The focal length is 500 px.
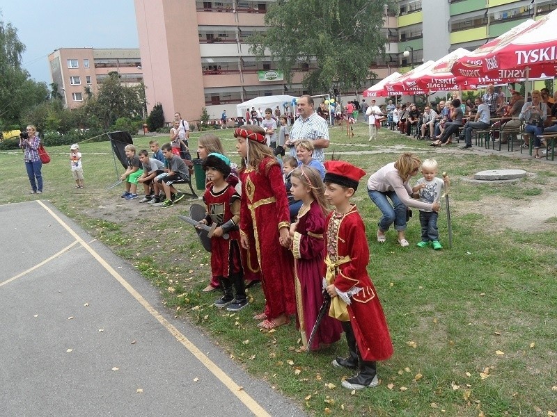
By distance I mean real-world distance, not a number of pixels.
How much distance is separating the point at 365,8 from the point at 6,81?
1465 inches

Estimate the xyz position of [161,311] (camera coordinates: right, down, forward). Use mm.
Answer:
(-1335, 1176, 5672)

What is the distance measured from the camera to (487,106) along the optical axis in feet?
54.0

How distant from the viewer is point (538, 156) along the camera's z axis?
42.0ft

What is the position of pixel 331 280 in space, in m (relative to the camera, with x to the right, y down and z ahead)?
(0.40, 0.54, 3.73)

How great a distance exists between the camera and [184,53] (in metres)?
50.9

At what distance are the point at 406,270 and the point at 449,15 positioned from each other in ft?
172

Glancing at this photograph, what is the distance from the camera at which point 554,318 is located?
443 centimetres

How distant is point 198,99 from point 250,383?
167 feet

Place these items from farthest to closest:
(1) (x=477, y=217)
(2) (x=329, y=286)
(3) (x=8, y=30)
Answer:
(3) (x=8, y=30), (1) (x=477, y=217), (2) (x=329, y=286)

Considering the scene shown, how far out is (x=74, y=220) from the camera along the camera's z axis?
36.6ft

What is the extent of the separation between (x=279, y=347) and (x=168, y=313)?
1.70 meters

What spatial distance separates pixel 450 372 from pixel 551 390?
669 millimetres

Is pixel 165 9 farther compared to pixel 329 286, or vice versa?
pixel 165 9

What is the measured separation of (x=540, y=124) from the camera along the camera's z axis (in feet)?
42.6

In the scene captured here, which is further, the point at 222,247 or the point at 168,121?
the point at 168,121

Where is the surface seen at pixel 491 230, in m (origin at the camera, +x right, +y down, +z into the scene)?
(3.09, 0.32, 7.17)

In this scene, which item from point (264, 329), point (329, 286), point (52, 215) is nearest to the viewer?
point (329, 286)

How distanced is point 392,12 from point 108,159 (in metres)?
43.5

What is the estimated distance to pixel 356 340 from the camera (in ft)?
12.1

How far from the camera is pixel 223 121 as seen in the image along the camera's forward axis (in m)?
49.2

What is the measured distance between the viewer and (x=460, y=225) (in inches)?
294

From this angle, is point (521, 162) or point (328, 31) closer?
point (521, 162)
